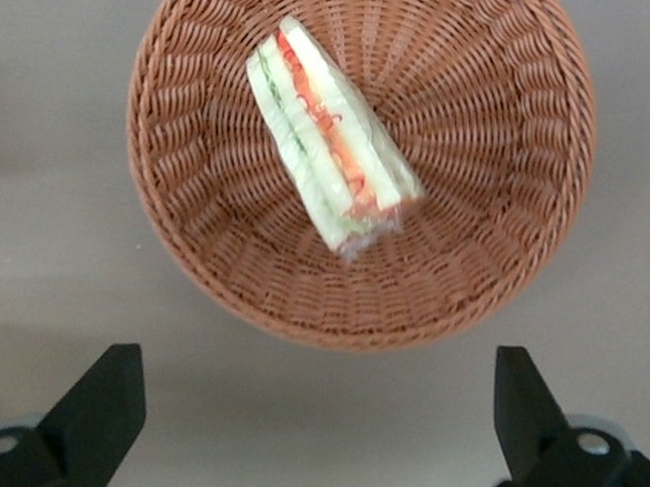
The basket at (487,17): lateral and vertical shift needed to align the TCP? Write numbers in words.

Right by four inches, then up by four inches

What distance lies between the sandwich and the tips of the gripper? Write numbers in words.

Seven inches

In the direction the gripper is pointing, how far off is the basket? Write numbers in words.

Ten inches

